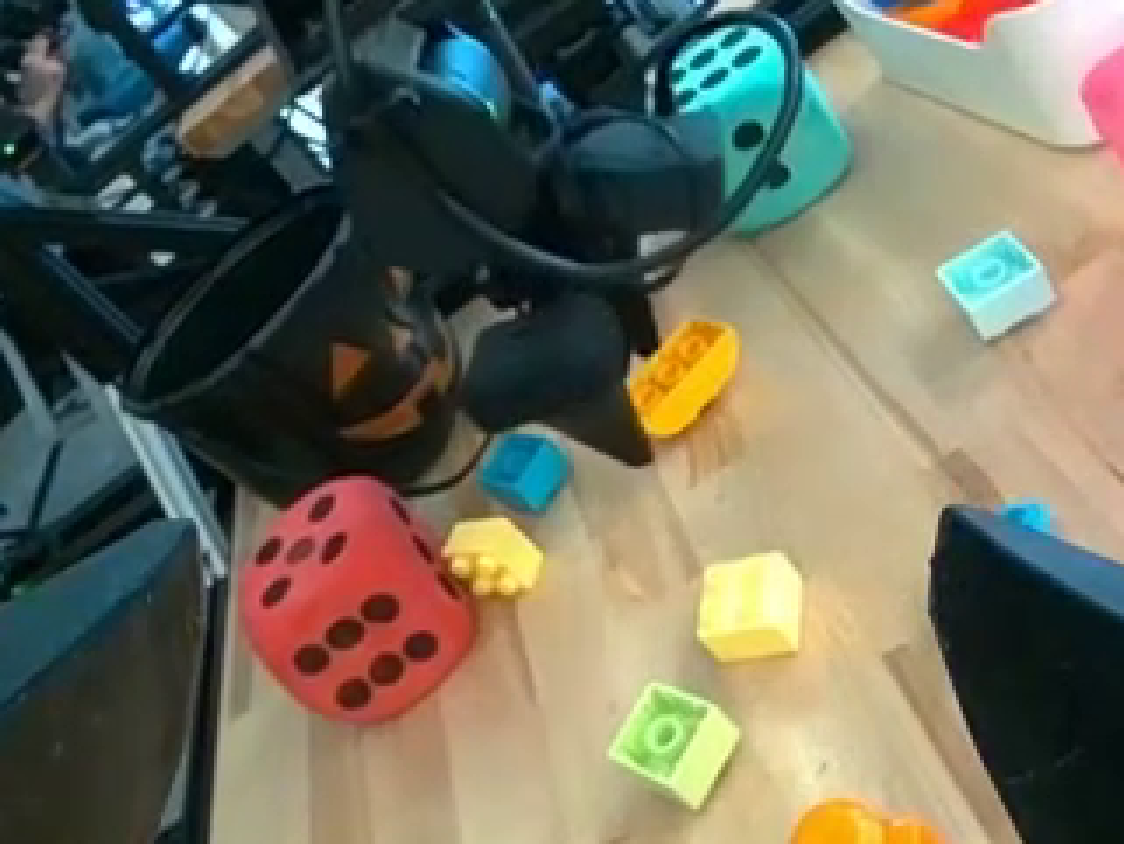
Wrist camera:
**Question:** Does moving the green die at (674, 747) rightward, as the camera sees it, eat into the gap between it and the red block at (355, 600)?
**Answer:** no

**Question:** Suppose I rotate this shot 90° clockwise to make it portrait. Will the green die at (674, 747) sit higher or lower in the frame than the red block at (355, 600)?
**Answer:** lower

